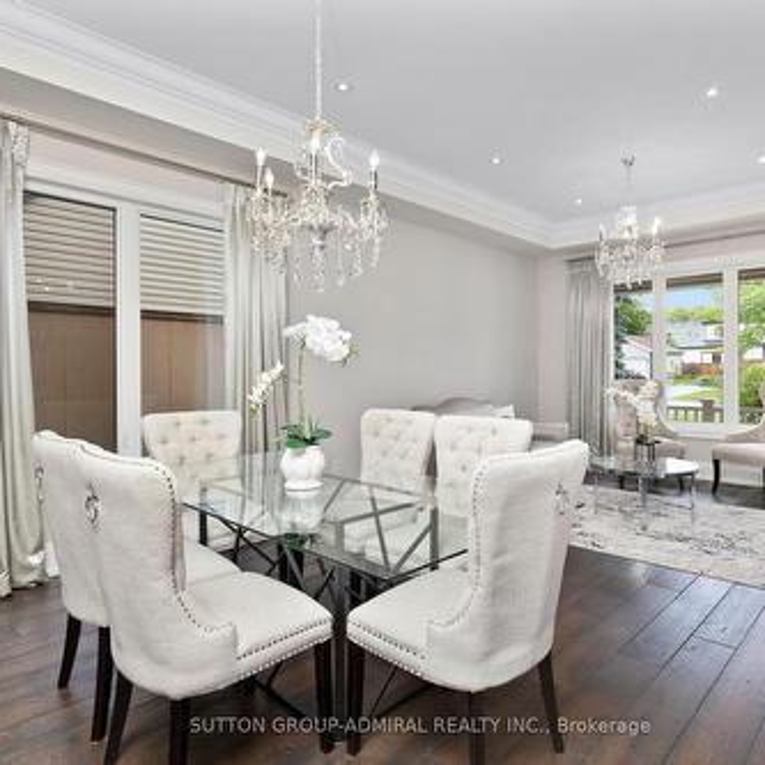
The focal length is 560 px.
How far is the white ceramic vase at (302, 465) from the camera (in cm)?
254.9
